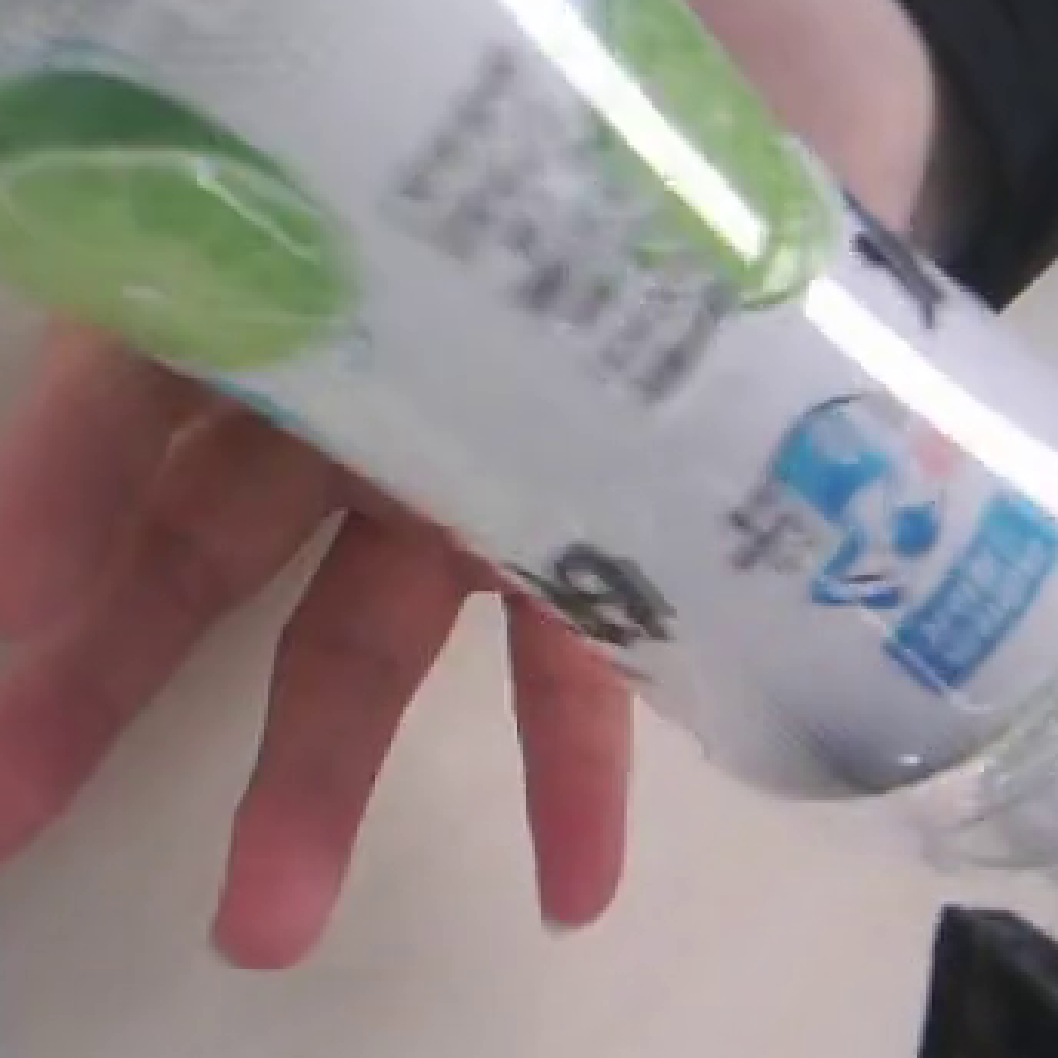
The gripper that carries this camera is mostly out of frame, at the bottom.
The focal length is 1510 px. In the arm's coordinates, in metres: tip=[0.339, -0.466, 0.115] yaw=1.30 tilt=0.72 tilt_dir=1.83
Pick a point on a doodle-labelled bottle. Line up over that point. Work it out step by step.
Doodle-labelled bottle: pixel (450, 198)
Going straight down, the gripper lands at: (19, 838)
Offset right in the image ≈ -0.011 m (as if seen from straight overhead; perspective puts the point's pixel right of the landing spot)
Offset up in the image ≈ 0.060 m
Image right, in the arm's axes = (cos(yaw), sin(yaw)) = (cos(1.30), sin(1.30)) = (0.267, 0.964)
Image up, in the arm's axes = (-sin(yaw), cos(yaw)) = (-0.964, 0.267)
Move = offset right × image right + offset up × image up = -0.011 × (0.267, 0.964) + 0.060 × (-0.964, 0.267) = (-0.061, 0.005) m
Goal = tip + move = (0.339, -0.466) + (-0.061, 0.005) = (0.278, -0.461) m
Length of the move = √((-0.061)² + 0.005²) = 0.061 m
Already lined up (within 0.02 m)? 0.061 ≥ 0.02, so no
